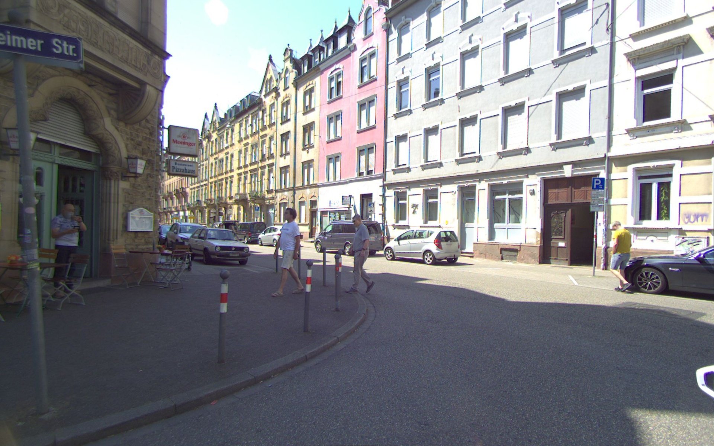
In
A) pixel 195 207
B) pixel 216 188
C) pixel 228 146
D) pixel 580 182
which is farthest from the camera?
pixel 195 207

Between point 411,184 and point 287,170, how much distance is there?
17.7 m

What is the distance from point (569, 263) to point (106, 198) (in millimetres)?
16469

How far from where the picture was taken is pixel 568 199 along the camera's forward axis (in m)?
15.9

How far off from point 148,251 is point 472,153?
52.1 feet

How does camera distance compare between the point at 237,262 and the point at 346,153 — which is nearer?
the point at 237,262

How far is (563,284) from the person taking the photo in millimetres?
10109

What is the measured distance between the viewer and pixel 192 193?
69.1 meters

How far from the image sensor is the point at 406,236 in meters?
17.3

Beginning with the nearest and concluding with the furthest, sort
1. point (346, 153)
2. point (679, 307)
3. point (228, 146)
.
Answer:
1. point (679, 307)
2. point (346, 153)
3. point (228, 146)

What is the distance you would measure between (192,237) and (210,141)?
49.7m

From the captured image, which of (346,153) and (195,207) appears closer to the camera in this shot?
(346,153)

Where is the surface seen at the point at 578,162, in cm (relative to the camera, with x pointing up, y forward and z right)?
(257, 1542, 921)

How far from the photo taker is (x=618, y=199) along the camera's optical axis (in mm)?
14248

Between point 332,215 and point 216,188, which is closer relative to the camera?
point 332,215

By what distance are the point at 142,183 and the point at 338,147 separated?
21621 mm

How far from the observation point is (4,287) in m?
6.26

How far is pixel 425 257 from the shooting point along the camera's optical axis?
16165 mm

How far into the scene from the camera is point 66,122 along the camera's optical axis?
757 cm

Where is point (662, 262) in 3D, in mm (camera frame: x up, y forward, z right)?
(-892, 9283, 7666)

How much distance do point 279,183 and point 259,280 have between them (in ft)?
98.8

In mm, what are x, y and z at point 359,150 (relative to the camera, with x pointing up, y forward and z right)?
(5436, 27614, 3)

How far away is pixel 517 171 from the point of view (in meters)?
17.5
